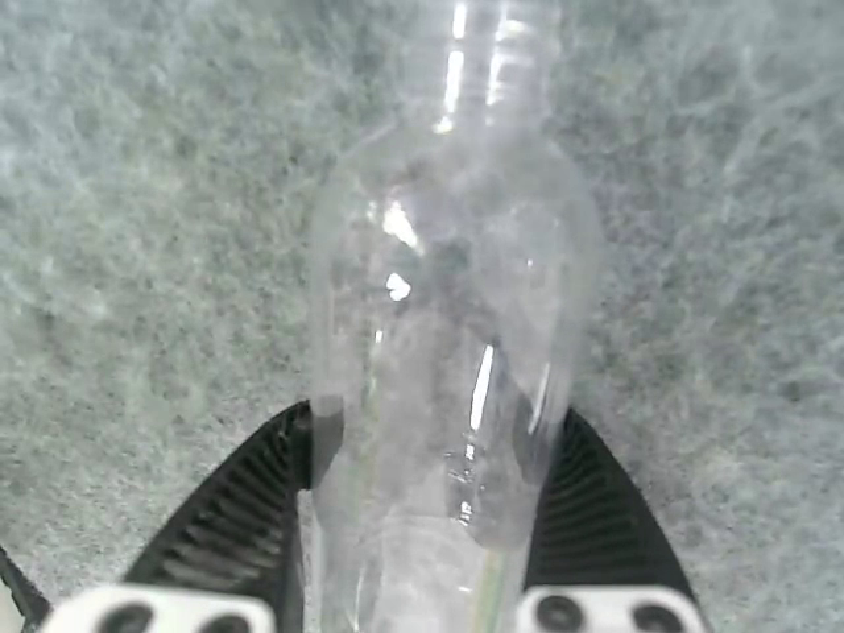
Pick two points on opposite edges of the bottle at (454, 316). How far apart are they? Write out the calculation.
Real span ≈ 5.4 cm
Endpoints: (311, 316), (584, 316)
Span in the image = 584 − 311 = 273 px
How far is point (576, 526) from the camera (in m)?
0.090
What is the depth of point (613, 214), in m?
0.102
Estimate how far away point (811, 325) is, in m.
0.104
